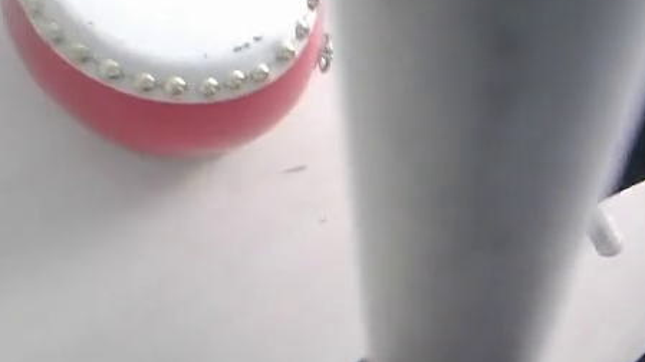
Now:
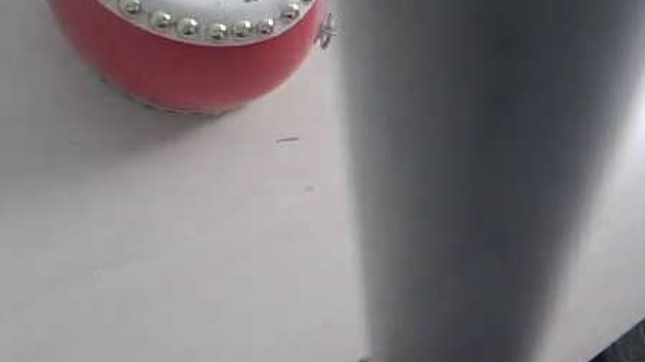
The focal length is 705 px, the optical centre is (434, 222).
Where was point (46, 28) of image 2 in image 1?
[24, 80]
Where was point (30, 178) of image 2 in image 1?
[27, 247]
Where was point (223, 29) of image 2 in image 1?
[214, 84]
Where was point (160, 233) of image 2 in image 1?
[170, 289]
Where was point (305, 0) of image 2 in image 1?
[300, 37]
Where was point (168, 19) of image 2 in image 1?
[153, 81]
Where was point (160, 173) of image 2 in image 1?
[163, 224]
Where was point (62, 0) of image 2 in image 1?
[36, 64]
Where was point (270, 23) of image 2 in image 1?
[265, 69]
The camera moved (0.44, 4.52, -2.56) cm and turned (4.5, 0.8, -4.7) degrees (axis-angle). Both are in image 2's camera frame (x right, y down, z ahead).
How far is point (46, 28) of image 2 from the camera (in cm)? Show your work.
In image 1: (24, 80)
Lens distortion: small
Corrected for the turn = (24, 80) rotated by (-4.5, -0.8, 4.7) degrees = (28, 103)
Parallax in y = 103 - 28 = 75 px
Pixels from centre = 103 - 222 = -119 px
Depth = (focal length * move down - pixels from centre * move ahead) / parallax = (705 * 4.52 - (-119) * (-2.56)) / 75 = (3186.6 - 304.64) / 75 = 2881.96 / 75 = 38.4 cm
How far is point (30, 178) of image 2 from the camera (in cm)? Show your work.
In image 1: (27, 247)
Lens distortion: small
Corrected for the turn = (27, 247) rotated by (-4.5, -0.8, 4.7) degrees = (9, 269)
Parallax in y = 269 - 178 = 91 px
Pixels from centre = 269 - 222 = 47 px
Depth = (focal length * move down - pixels from centre * move ahead) / parallax = (705 * 4.52 - 47 * (-2.56)) / 91 = (3186.6 - (-120.32)) / 91 = 3306.92 / 91 = 36.3 cm
